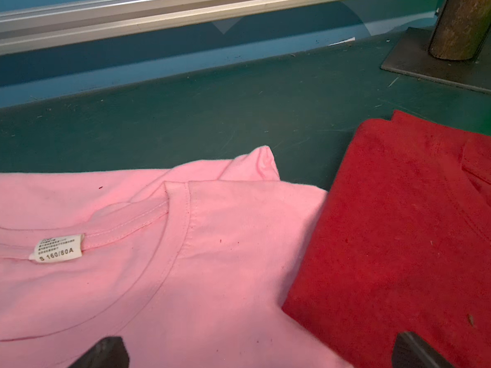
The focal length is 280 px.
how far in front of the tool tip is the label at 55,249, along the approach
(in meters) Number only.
0.084

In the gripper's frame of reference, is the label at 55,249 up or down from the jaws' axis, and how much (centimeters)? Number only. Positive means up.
-4.5

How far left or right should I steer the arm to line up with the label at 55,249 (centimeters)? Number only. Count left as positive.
+14.2

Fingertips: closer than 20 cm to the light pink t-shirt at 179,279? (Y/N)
Y

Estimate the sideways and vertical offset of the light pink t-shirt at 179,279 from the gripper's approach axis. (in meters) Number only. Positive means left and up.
+0.051, -0.047

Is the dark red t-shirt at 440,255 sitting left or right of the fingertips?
right

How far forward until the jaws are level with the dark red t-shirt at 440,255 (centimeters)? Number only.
6.9

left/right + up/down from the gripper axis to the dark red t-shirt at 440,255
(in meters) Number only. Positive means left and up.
-0.112, -0.036

